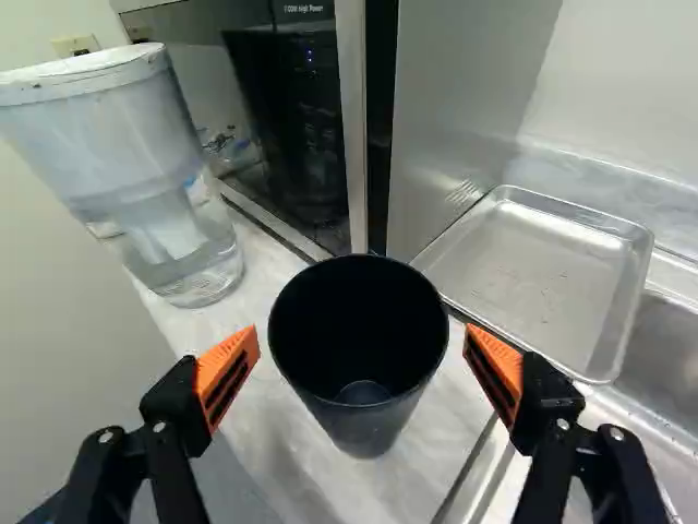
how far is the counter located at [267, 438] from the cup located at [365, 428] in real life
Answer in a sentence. The distance of the cup located at [365, 428] from the counter located at [267, 438] is about 15.9cm.
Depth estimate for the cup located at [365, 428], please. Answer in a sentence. The estimated depth of the cup located at [365, 428] from the camera is 12.9cm.
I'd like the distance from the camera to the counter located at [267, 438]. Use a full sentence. The distance from the camera to the counter located at [267, 438] comes out to 23.8cm.
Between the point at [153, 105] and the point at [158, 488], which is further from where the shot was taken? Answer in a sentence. Of the pair the point at [158, 488] and the point at [153, 105], the one farther out is the point at [153, 105].
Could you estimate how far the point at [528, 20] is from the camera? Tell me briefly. The scene depth at the point at [528, 20] is 26.9cm.
